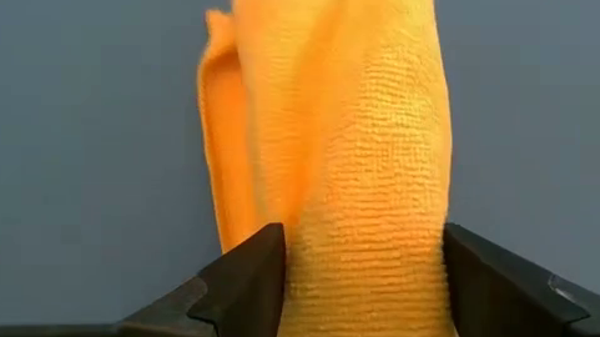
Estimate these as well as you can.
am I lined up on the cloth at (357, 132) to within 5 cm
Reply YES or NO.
YES.
